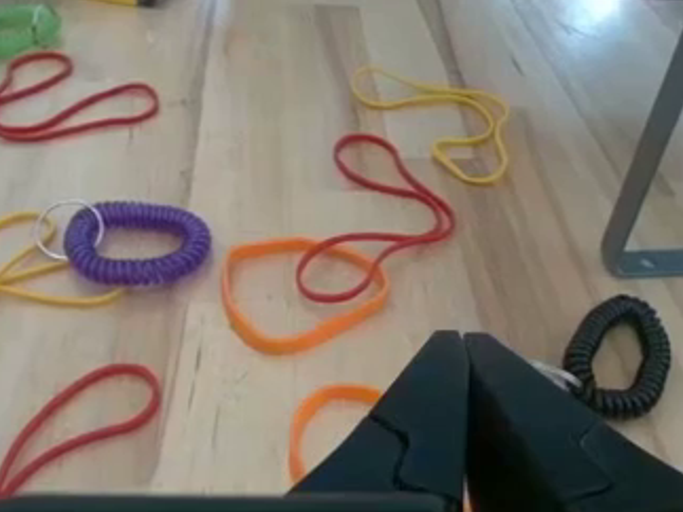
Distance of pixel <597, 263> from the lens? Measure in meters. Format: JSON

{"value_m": 0.284}

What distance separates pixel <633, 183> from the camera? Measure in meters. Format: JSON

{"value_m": 0.253}

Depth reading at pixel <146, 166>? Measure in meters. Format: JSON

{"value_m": 0.318}

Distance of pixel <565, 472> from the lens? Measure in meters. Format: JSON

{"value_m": 0.061}

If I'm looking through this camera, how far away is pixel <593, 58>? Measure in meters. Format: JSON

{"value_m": 0.427}

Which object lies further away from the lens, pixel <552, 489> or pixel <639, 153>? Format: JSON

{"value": "pixel <639, 153>"}

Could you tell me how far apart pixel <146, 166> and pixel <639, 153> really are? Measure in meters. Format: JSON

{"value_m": 0.211}

